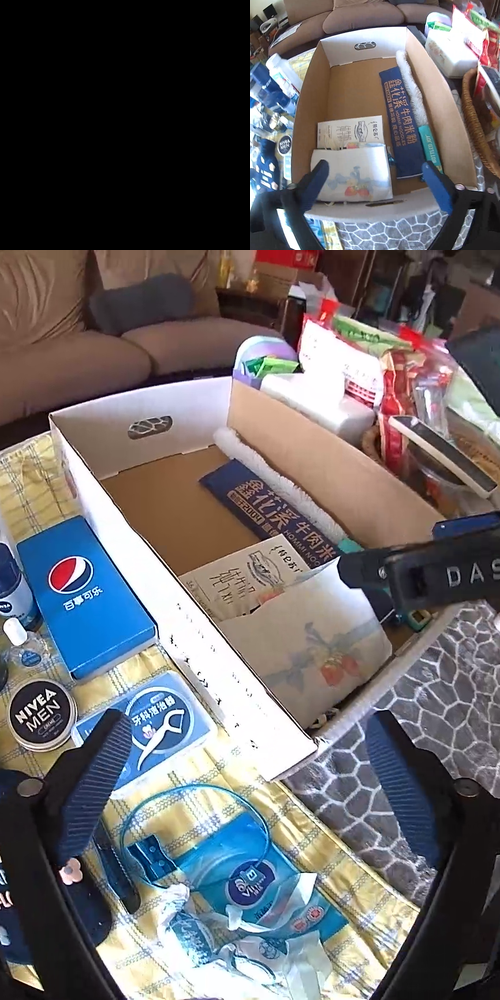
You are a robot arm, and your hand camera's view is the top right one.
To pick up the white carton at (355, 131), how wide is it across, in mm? 45mm
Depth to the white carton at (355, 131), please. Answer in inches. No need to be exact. 9in
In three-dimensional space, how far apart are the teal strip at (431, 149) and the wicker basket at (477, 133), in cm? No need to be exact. 10cm
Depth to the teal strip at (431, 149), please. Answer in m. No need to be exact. 0.22m
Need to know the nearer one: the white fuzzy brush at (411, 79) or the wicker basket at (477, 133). The wicker basket
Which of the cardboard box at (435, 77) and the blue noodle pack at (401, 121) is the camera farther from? The blue noodle pack
